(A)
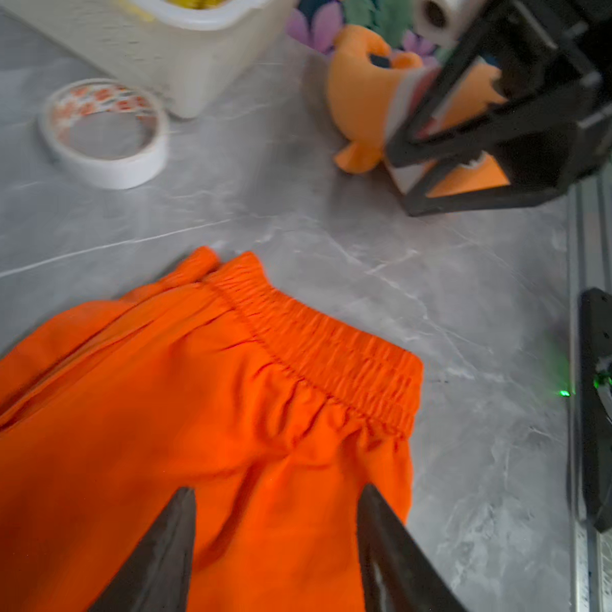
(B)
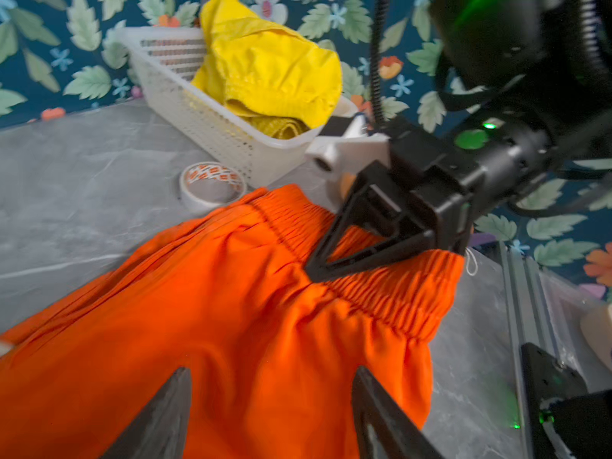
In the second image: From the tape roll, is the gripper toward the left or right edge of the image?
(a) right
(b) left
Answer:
(a) right
